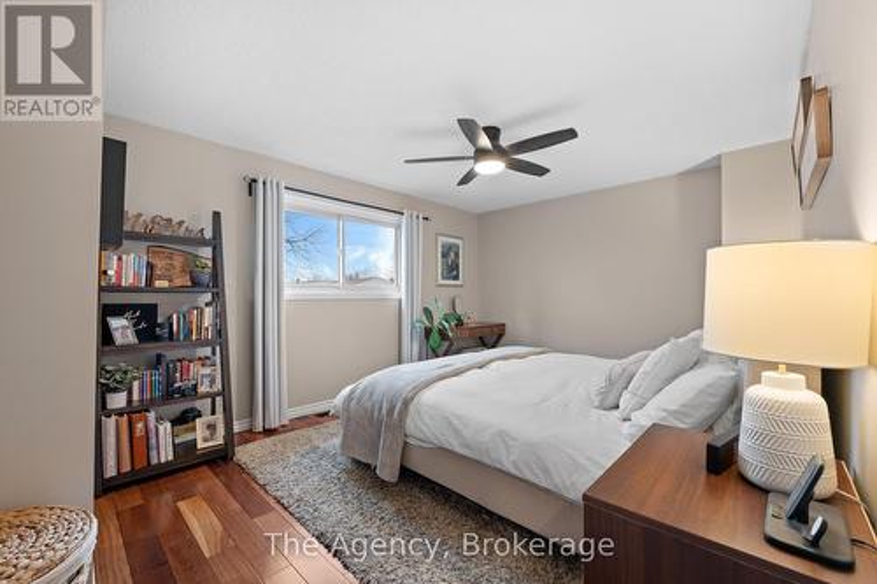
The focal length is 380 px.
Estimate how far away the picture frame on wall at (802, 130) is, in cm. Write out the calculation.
Edge pixels: (808, 75), (795, 171)
Actual size ~ 38.1 cm
Size in pixels = sqrt((808 - 795)**2 + (171 - 75)**2) = 97 px
Depth = focal length * actual size / size in pixels = 380 * 38.1 / 97 = 149.3 cm
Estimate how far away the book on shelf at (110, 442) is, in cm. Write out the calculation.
Edge pixels: (109, 416), (110, 477)
Actual size ~ 34.8 cm
Size in pixels = sqrt((110 - 109)**2 + (477 - 416)**2) = 61 px
Depth = focal length * actual size / size in pixels = 380 * 34.8 / 61 = 216.8 cm
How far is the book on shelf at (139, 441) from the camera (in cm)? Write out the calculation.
Edge pixels: (138, 412), (140, 468)
Actual size ~ 33.7 cm
Size in pixels = sqrt((140 - 138)**2 + (468 - 412)**2) = 56 px
Depth = focal length * actual size / size in pixels = 380 * 33.7 / 56 = 228.7 cm
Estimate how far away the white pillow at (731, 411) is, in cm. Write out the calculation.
Edge pixels: (742, 392), (712, 432)
Actual size ~ 23.6 cm
Size in pixels = sqrt((742 - 712)**2 + (432 - 392)**2) = 50 px
Depth = focal length * actual size / size in pixels = 380 * 23.6 / 50 = 179.4 cm
